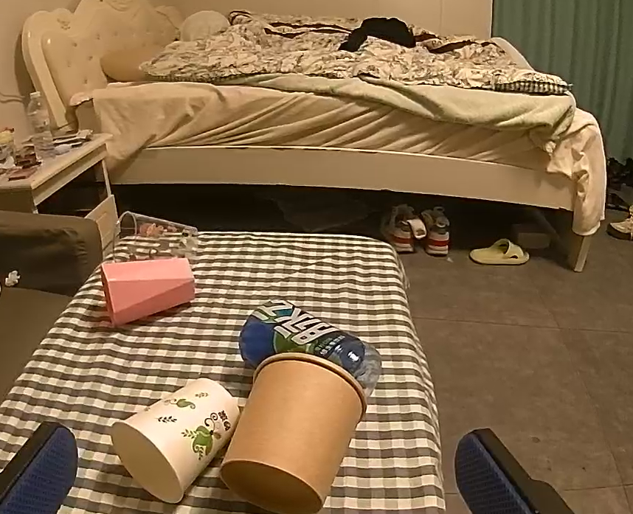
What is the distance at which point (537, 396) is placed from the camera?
3.501 feet

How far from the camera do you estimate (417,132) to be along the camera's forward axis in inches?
57.03

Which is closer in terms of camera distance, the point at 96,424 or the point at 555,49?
the point at 96,424

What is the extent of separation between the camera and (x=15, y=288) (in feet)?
2.83

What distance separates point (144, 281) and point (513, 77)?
1449 mm

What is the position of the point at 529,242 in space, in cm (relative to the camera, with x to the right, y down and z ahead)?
(88.2, -7.2, 174.1)

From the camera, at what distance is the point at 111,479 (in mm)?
296

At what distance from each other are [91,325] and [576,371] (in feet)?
4.12

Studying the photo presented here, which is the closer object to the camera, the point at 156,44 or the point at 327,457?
the point at 327,457

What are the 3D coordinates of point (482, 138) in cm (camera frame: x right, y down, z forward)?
(56.4, -40.4, 143.1)

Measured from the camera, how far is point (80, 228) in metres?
0.86

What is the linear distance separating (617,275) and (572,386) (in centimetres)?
82.1

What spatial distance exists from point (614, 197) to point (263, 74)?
2.17 metres

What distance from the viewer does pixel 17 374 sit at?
65.2cm

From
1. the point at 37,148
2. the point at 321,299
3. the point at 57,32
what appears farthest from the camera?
the point at 57,32

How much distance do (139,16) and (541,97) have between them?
1954 millimetres

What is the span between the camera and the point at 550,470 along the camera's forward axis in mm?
863

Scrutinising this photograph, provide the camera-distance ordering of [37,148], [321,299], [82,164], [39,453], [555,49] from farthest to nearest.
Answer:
[555,49]
[82,164]
[37,148]
[321,299]
[39,453]

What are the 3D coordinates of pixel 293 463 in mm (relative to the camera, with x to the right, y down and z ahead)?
(-12, 123, 253)

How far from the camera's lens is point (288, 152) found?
1491mm

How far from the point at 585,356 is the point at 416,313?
567 millimetres

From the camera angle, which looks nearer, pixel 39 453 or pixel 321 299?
pixel 39 453

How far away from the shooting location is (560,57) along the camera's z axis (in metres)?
2.59
